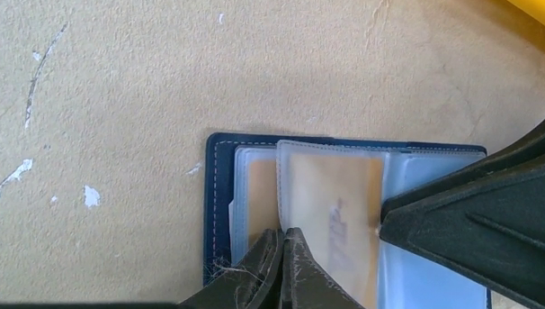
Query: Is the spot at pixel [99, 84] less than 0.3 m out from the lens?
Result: yes
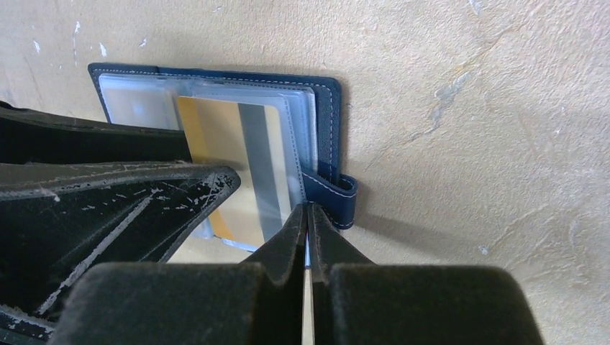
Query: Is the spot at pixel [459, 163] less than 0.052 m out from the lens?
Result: no
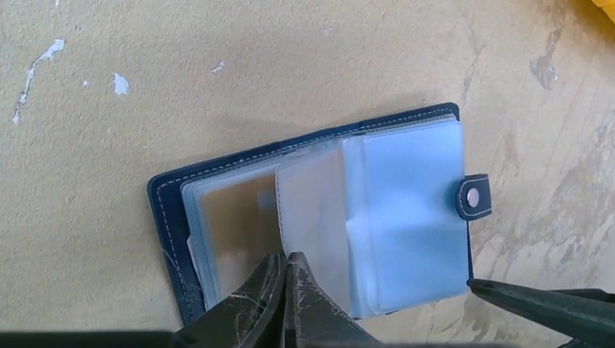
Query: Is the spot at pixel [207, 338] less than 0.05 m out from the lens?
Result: no
